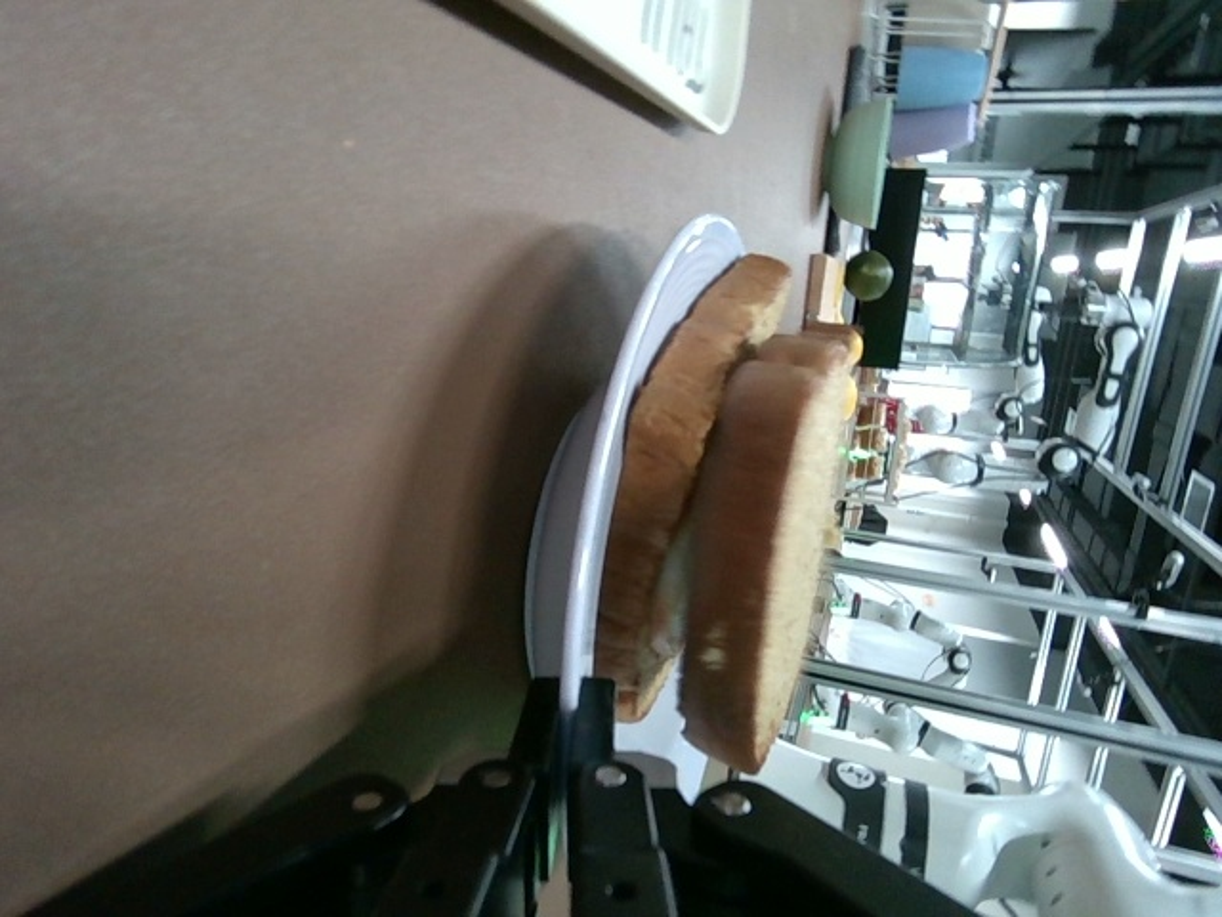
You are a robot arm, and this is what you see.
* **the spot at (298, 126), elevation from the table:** 0.0 cm
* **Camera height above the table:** 8.3 cm
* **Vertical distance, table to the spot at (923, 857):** 16.5 cm
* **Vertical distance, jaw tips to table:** 3.0 cm
